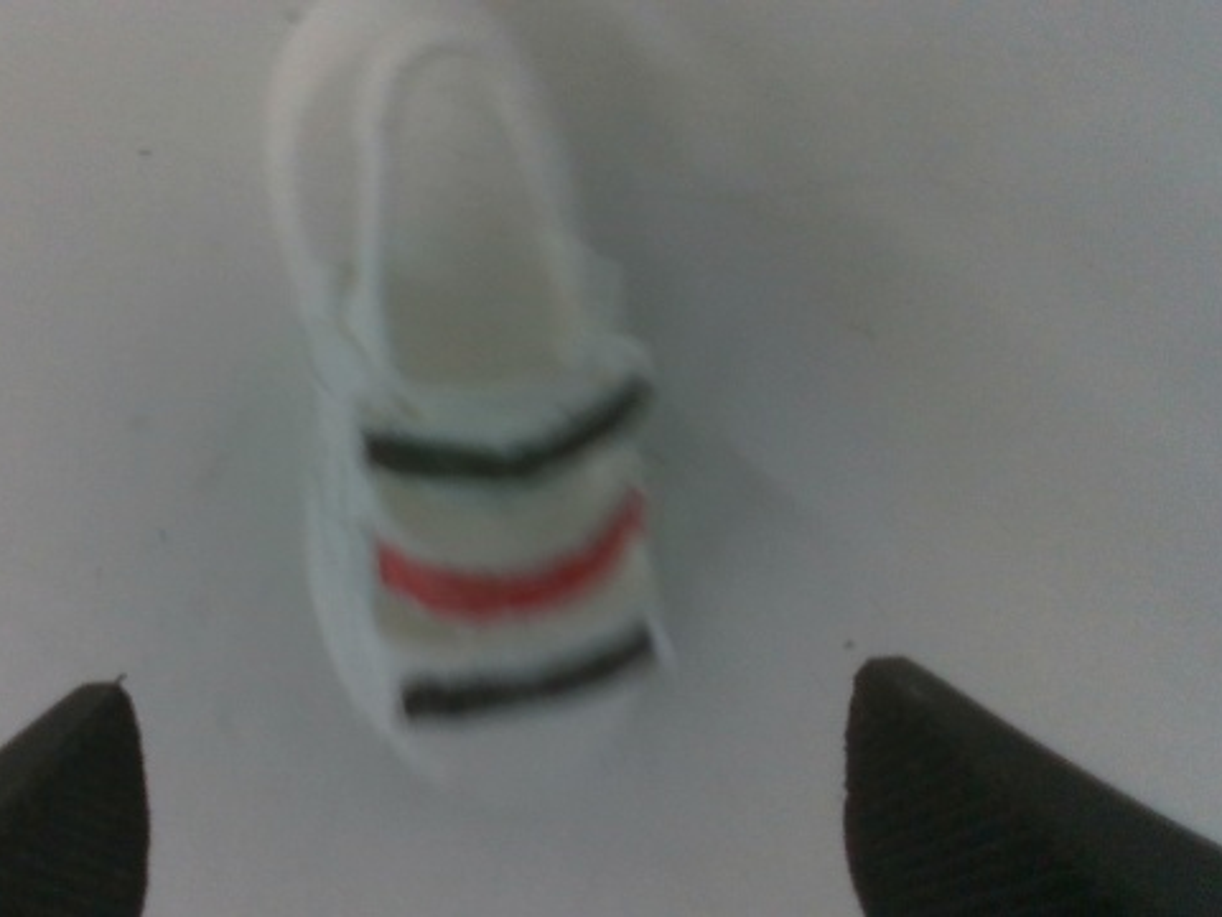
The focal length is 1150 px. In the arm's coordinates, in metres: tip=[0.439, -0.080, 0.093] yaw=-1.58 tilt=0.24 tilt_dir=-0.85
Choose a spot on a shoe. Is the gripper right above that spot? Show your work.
Shoe: pixel (474, 434)
Spot straight below the gripper: (427, 570)
Offset right in the picture: about 0.009 m
Offset up in the picture: about 0.020 m
Picture right, in the arm's axes = (cos(yaw), sin(yaw)) = (cos(-1.58), sin(-1.58)) = (-0.009, -1.000)
Picture up, in the arm's axes = (-sin(yaw), cos(yaw)) = (1.000, -0.009)
Move = offset right * picture right + offset up * picture up = 0.009 * (-0.009, -1.000) + 0.020 * (1.000, -0.009) = (0.020, -0.009) m
Target = tip + move = (0.439, -0.080) + (0.020, -0.009) = (0.459, -0.089) m
Distance to move = sqrt(0.020^2 + (-0.009)^2) = 0.022 m
Lined up (within 0.02 m)? 0.022 >= 0.02, so no
